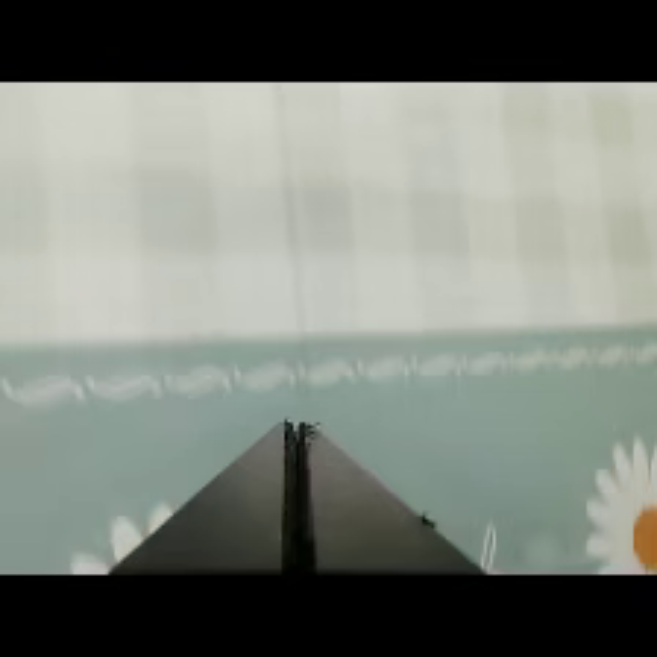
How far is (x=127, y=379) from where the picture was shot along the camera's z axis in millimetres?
324

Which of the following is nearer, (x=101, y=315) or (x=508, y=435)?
(x=101, y=315)

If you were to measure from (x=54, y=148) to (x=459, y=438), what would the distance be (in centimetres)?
25.9

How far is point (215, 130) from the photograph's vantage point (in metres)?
0.355

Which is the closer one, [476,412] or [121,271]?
[121,271]

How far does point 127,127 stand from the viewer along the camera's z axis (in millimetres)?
335

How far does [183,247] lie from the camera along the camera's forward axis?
0.342 meters

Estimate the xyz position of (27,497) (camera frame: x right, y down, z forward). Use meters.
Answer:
(-0.119, 0.067, 0.300)

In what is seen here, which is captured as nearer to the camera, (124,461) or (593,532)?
(124,461)

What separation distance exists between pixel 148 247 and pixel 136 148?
48mm

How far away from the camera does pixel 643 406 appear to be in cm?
46.7

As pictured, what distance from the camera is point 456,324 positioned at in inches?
16.10

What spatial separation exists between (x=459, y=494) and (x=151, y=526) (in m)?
0.173

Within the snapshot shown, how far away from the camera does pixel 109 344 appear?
322mm

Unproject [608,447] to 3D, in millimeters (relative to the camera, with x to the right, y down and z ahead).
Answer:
(192, 68, 448)

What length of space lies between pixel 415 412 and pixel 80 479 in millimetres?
179

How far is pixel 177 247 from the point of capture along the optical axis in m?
0.341

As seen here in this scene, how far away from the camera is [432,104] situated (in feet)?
1.375

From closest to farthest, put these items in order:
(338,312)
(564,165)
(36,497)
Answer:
(36,497) → (338,312) → (564,165)

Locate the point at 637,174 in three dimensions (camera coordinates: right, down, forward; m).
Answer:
(0.232, -0.116, 0.494)

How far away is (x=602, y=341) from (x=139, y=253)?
0.303m

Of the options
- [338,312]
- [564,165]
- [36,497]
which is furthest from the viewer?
[564,165]

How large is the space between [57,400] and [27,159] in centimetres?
10.8
